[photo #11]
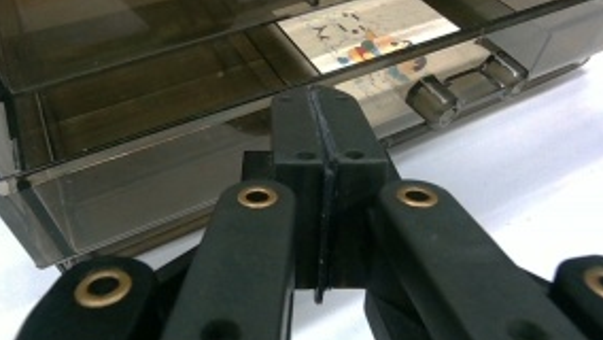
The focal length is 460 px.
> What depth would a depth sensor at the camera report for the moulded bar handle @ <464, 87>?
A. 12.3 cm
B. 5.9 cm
A.
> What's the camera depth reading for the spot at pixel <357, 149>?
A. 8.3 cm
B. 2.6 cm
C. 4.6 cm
A.
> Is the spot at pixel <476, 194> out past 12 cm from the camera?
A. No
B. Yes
B.
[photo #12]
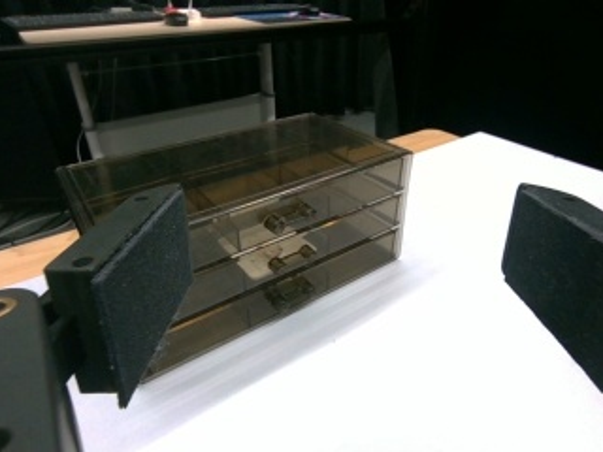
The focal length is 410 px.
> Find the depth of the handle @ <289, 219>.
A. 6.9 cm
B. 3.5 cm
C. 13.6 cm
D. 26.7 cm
D.
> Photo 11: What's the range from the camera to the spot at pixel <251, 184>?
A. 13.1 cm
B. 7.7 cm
B.
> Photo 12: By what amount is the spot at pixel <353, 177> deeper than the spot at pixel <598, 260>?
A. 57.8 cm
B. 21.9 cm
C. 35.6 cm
B.
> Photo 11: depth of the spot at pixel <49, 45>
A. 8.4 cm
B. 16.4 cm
A.
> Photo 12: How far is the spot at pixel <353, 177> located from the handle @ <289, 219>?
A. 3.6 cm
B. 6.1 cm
B.
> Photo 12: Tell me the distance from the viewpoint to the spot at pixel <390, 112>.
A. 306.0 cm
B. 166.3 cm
B.
